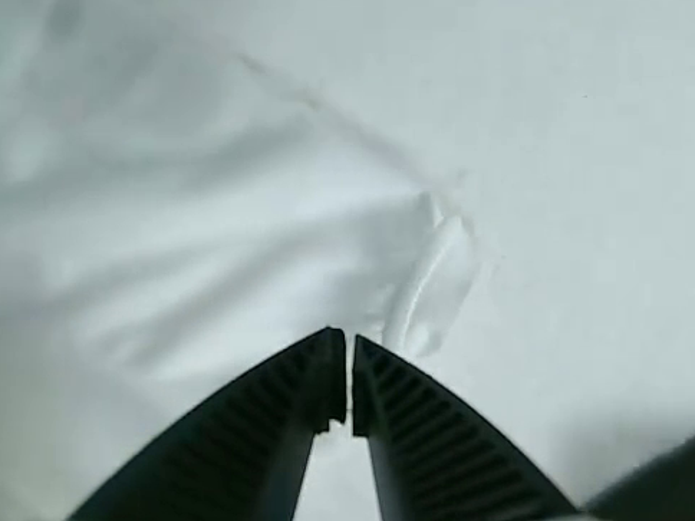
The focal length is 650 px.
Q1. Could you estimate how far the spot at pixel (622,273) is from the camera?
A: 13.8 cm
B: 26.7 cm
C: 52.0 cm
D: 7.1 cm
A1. B

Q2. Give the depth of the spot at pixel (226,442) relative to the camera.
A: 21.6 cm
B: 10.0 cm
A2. B

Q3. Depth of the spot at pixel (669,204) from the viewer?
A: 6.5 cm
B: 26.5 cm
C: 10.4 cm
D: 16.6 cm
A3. B

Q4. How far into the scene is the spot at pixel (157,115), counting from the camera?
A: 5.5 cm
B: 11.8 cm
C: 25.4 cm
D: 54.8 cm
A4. C

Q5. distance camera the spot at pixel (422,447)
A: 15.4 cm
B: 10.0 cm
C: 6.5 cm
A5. B

